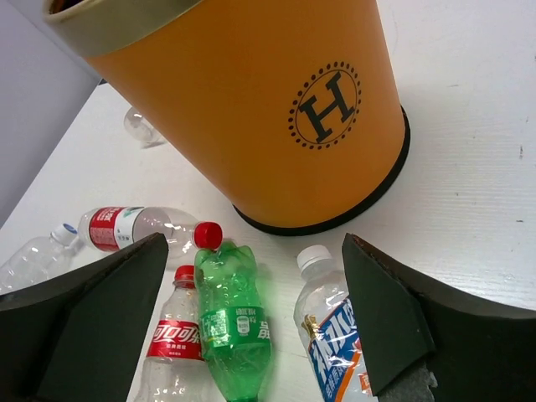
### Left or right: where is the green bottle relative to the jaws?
Left

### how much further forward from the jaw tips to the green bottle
About 15 millimeters

